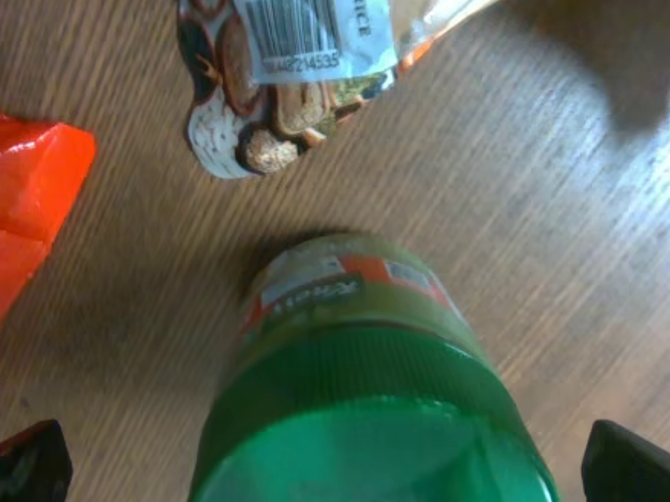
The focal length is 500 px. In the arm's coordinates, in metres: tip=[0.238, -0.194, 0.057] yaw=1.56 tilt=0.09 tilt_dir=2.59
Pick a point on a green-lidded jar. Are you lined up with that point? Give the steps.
Green-lidded jar: at (368, 447)
Going straight down, the gripper lands at: (330, 447)
Offset right in the picture ≈ 0.006 m
Offset up in the picture ≈ 0.014 m
Picture right, in the arm's axes = (cos(yaw), sin(yaw)) = (cos(1.56), sin(1.56)) = (0.011, 1.000)
Picture up, in the arm's axes = (-sin(yaw), cos(yaw)) = (-1.000, 0.011)
Move = offset right * picture right + offset up * picture up = 0.006 * (0.011, 1.000) + 0.014 * (-1.000, 0.011) = (-0.014, 0.006) m
Goal = tip + move = (0.238, -0.194) + (-0.014, 0.006) = (0.224, -0.188) m
Distance to move = sqrt((-0.014)^2 + 0.006^2) = 0.015 m
Lined up (within 0.02 m)? 0.015 < 0.02, so yes
